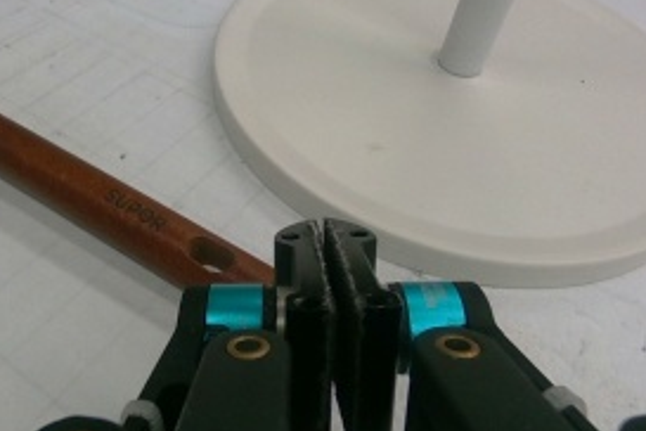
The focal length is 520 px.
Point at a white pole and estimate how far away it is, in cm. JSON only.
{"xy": [464, 29], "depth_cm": 19.8}
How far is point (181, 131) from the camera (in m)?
0.194
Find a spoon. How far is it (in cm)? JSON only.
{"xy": [178, 249], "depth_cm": 14.5}
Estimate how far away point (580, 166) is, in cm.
17.7
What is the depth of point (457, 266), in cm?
15.7
